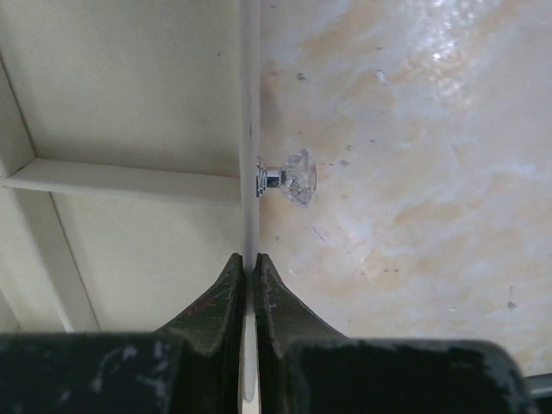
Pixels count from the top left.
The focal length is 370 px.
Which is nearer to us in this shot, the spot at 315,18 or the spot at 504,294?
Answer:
the spot at 315,18
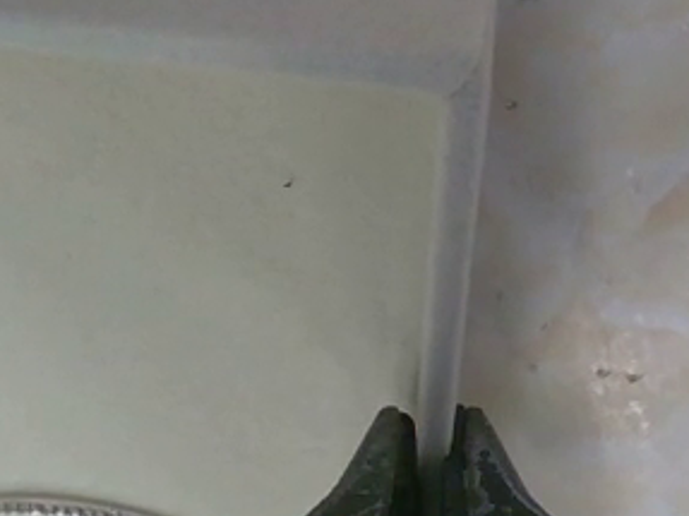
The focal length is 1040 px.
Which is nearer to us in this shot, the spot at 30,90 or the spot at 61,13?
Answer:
the spot at 61,13
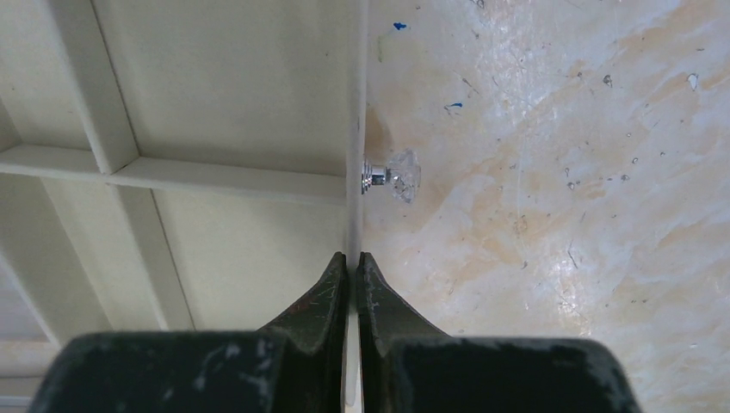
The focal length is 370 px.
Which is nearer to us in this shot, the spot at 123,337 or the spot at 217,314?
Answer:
the spot at 123,337
